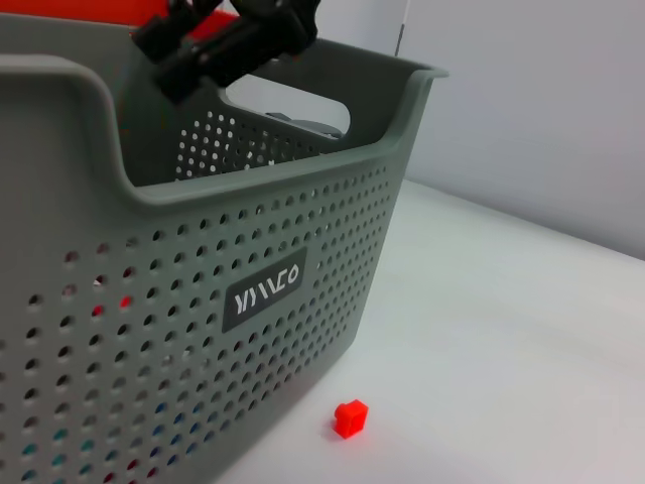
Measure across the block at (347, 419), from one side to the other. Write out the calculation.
True span ≈ 1.8 cm
Opposite edges: (335, 419), (366, 419)
Span in pixels = 366 - 335 = 31 px
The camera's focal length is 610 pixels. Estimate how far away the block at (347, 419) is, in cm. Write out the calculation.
Distance from the camera = focal length · true span / span in pixels = 610 · 1.8 / 31 = 35.4 cm
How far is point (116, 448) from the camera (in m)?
0.21
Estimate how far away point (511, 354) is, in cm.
47.2
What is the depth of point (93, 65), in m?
0.44
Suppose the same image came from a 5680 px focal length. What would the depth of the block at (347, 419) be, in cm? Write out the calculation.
Distance from the camera = focal length · true span / span in pixels = 5680 · 1.8 / 31 = 329.8 cm
